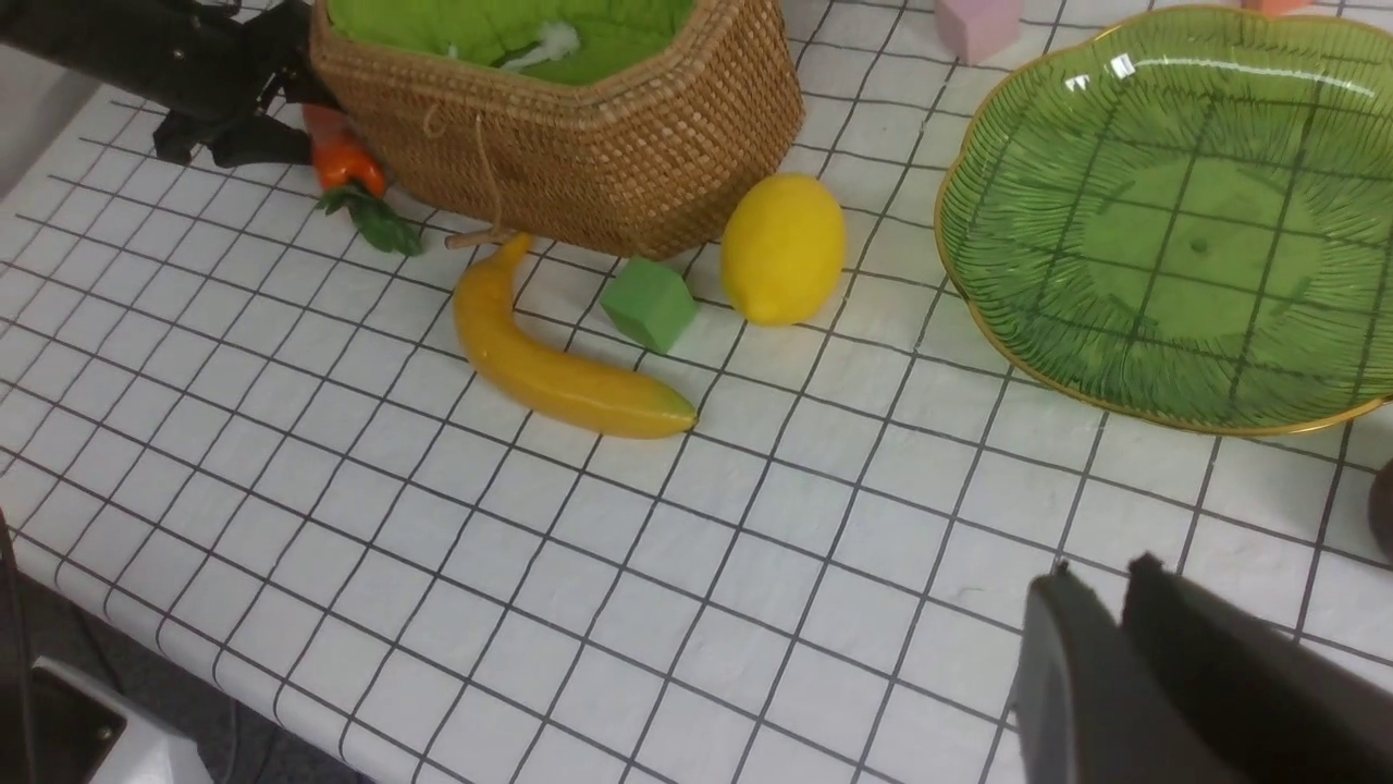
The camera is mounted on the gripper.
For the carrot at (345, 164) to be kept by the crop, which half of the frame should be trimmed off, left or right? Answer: right
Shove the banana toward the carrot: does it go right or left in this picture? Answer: left
